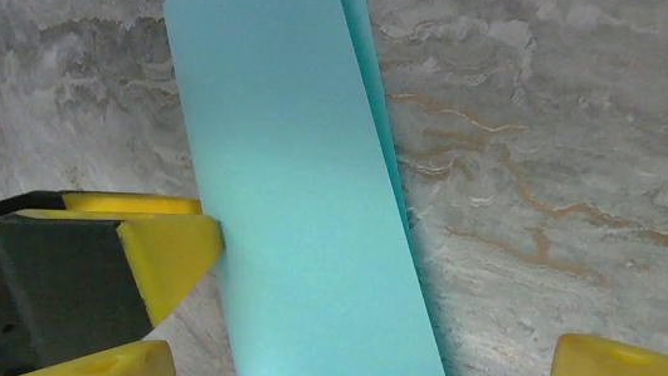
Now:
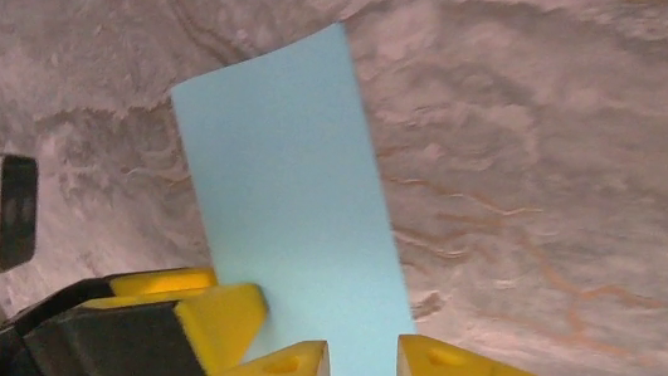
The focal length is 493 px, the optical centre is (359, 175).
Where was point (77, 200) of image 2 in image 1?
[70, 113]
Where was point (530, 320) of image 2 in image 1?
[499, 238]
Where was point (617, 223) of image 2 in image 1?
[597, 141]
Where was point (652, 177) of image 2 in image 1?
[637, 96]
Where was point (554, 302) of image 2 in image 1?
[524, 220]
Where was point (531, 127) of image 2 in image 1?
[529, 43]
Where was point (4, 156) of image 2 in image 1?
moved
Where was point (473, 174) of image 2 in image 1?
[466, 89]
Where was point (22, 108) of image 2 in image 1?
[28, 17]
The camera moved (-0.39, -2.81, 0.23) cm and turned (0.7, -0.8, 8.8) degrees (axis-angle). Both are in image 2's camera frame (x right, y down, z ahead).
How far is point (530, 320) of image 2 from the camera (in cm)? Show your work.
Same point in image 1: (499, 238)
Lens distortion: small
Without the rotation = (499, 238) rotated by (-0.7, 0.8, -8.8) degrees = (515, 222)
Disparity in y = 222 - 320 = -98 px
Pixels from centre = 222 - 175 = 47 px
Depth = (focal length * move down - pixels from centre * move ahead) / disparity = (493 * (-2.81) - 47 * 0.23) / (-98) = (-1385.33 - 10.81) / (-98) = -1396.14 / (-98) = 14.2 cm
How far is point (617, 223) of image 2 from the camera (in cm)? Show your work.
Same point in image 1: (597, 141)
Lens distortion: small
Without the rotation = (597, 141) rotated by (-0.7, 0.8, -8.8) degrees = (598, 110)
Disparity in y = 110 - 223 = -113 px
Pixels from centre = 110 - 175 = -65 px
Depth = (focal length * move down - pixels from centre * move ahead) / disparity = (493 * (-2.81) - (-65) * 0.23) / (-113) = (-1385.33 - (-14.95)) / (-113) = -1370.38 / (-113) = 12.1 cm
